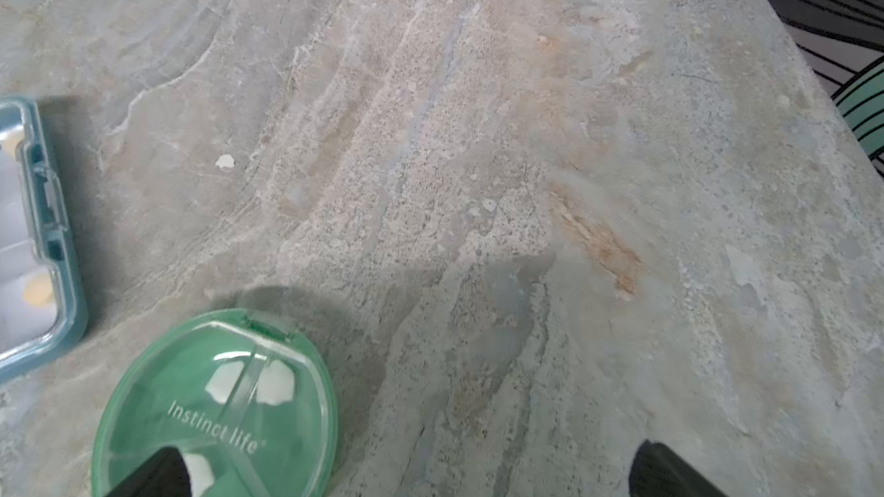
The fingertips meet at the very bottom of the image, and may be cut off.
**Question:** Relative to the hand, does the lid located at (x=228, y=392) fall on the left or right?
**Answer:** left

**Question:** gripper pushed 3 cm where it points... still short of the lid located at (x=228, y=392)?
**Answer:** yes

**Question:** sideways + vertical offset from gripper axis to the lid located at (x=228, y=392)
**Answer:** left by 5.8 cm, down by 3.0 cm

